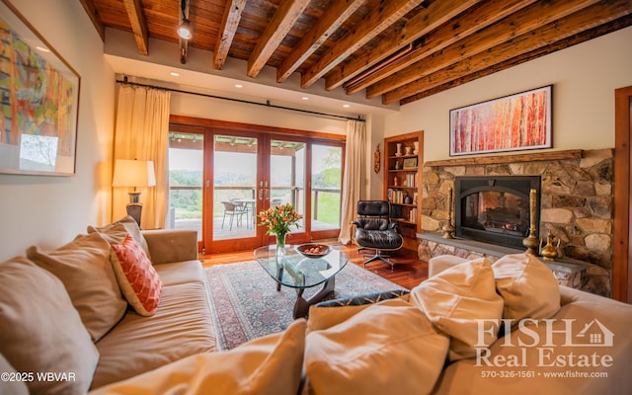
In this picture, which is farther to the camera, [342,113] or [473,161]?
[342,113]

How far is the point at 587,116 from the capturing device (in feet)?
8.36

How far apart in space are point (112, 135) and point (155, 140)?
454 millimetres

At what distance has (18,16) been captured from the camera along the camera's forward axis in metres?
1.29

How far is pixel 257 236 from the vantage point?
14.2 feet

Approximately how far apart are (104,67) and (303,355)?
3.65 m

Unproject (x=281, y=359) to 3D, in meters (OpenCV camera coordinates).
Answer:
(-0.07, 0.31, 0.49)

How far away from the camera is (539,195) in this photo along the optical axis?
2.84 m

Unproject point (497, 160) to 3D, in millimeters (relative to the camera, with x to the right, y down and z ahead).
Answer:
(2289, -468, 3166)

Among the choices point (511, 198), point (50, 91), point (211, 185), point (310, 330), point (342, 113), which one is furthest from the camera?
point (342, 113)

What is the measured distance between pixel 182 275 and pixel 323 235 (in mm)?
3207

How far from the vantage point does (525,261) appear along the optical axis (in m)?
1.04

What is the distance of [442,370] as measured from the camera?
0.69 m

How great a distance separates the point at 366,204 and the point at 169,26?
3.52 m

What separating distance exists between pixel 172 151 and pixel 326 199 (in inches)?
107

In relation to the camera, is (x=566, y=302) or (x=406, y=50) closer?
(x=566, y=302)

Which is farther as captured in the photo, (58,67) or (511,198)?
(511,198)

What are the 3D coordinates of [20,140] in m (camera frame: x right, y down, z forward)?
(-1.59, -0.30, 1.34)

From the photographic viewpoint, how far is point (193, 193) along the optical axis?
3.83 meters

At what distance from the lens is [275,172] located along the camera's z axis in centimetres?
439

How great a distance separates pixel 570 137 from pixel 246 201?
4.23 m

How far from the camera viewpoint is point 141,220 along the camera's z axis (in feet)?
11.1

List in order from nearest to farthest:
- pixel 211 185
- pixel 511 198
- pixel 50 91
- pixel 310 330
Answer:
pixel 310 330
pixel 50 91
pixel 511 198
pixel 211 185
